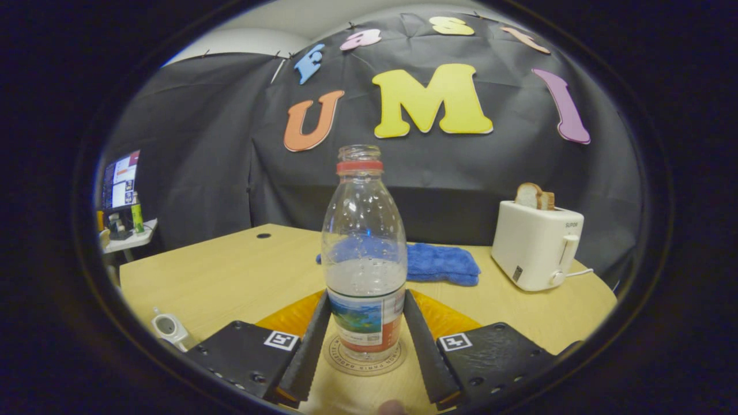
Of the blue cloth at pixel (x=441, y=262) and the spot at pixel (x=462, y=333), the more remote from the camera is the blue cloth at pixel (x=441, y=262).
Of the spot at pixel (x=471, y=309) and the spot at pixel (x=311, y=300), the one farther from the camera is the spot at pixel (x=471, y=309).
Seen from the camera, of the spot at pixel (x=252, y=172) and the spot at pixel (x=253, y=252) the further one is the spot at pixel (x=252, y=172).
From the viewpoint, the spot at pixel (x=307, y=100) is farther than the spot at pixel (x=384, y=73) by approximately 7 in.
